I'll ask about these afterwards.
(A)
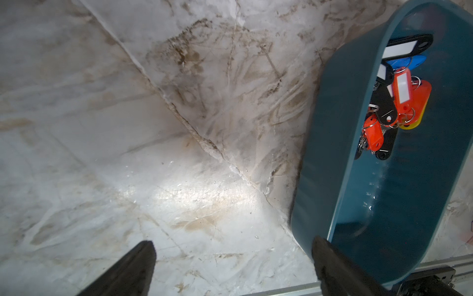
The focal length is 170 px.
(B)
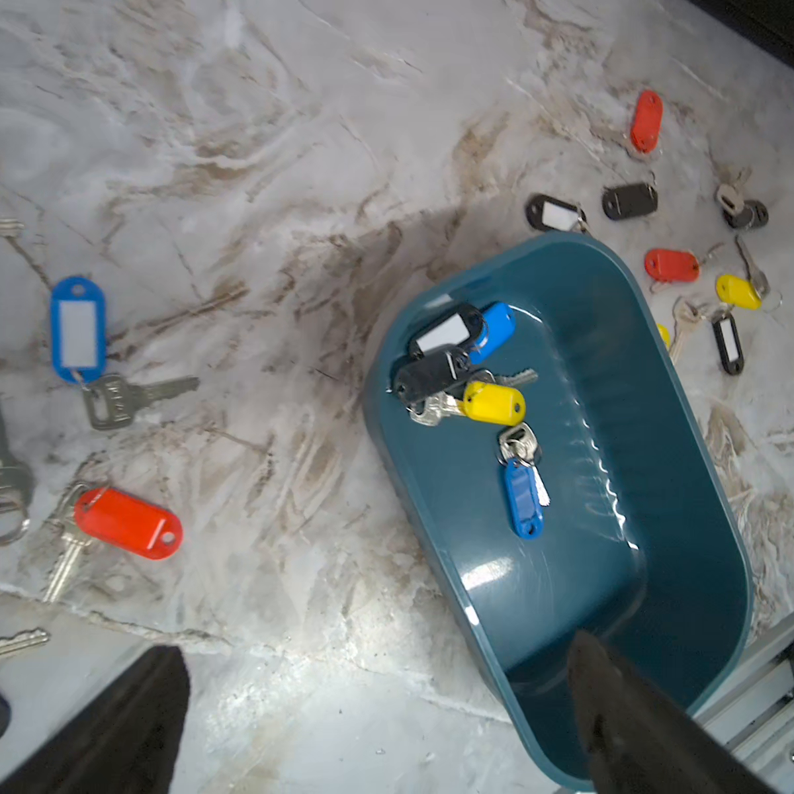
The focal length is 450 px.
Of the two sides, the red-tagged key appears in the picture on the left.
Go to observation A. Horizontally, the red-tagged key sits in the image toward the right.
